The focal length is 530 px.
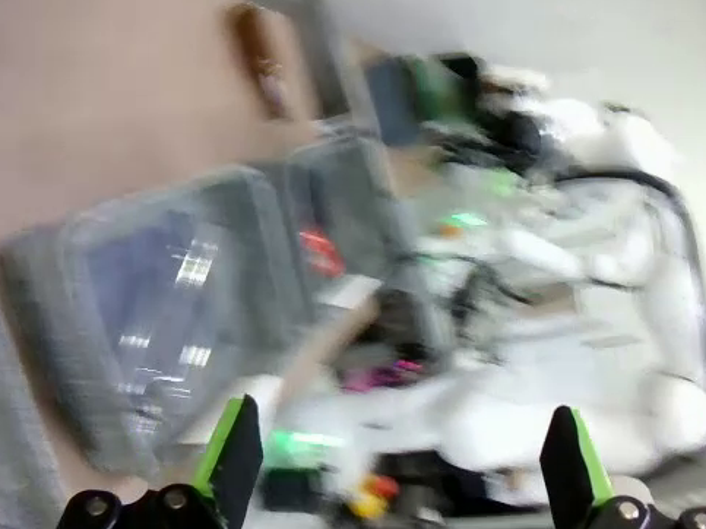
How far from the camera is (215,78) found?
708mm

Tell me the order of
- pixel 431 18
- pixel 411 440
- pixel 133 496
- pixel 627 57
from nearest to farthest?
pixel 133 496 → pixel 411 440 → pixel 627 57 → pixel 431 18

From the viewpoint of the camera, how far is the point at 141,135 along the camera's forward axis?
0.56 meters

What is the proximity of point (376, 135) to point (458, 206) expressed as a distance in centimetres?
85.7

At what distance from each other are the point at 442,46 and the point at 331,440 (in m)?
2.83

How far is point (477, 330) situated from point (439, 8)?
6.785ft

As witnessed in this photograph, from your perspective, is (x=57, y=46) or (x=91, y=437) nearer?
(x=91, y=437)

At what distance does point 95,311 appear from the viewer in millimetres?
454

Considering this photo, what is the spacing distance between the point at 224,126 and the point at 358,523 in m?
0.84

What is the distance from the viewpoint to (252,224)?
58.8 cm

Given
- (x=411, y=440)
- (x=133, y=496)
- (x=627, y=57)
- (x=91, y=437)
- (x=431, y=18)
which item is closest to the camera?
(x=91, y=437)

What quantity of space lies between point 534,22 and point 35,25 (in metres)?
3.04

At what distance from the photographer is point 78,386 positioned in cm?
36.2

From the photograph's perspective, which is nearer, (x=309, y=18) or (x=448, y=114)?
(x=448, y=114)

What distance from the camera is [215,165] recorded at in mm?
678

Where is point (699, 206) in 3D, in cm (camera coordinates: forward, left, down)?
(271.5, -208.4, -36.9)

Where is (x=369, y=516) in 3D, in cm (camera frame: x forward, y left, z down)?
(103.7, -3.2, 53.3)

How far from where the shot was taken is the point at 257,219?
58.2cm

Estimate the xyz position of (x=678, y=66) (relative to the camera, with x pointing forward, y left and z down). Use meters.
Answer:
(2.568, -1.909, -1.194)

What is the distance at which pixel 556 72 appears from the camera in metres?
2.87

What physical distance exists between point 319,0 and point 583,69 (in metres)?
1.79

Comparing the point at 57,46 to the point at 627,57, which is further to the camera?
the point at 627,57

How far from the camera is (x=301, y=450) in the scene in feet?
2.88
